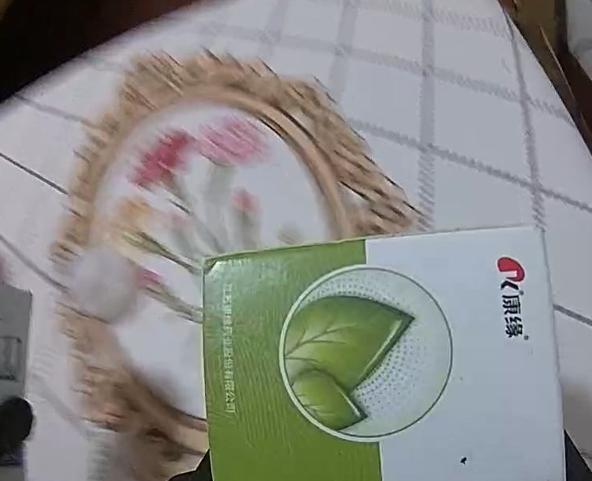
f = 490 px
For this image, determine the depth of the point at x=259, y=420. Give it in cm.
9.1cm
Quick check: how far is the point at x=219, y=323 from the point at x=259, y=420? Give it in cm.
2.1cm
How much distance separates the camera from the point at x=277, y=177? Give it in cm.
28.2cm
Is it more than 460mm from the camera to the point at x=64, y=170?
no
